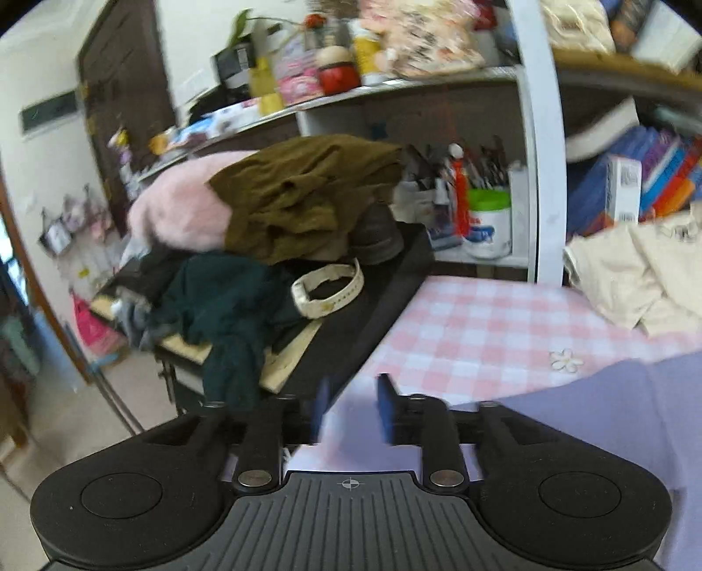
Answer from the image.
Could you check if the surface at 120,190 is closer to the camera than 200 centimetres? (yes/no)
Yes
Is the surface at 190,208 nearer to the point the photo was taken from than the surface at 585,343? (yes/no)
No
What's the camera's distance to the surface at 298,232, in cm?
36.1
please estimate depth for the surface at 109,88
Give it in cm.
106.7
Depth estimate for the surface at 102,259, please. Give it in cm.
149.0
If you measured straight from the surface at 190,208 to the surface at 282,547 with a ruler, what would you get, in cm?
44.2
